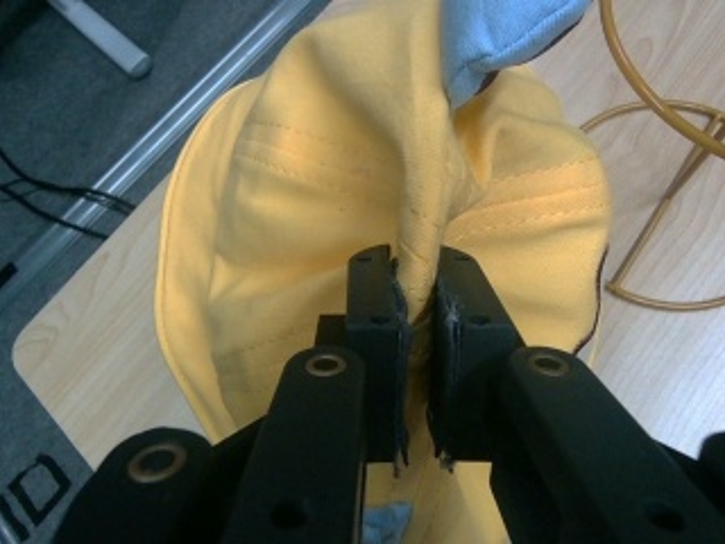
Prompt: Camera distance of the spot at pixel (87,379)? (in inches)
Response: 15.3 inches

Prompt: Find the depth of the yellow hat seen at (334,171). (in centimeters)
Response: 13.8 centimeters

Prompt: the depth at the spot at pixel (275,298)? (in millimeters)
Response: 141 millimeters

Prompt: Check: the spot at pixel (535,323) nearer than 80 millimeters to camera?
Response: No

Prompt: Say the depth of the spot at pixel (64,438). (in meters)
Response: 1.038 meters

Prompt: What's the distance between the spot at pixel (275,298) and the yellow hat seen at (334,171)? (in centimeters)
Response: 4.0 centimeters

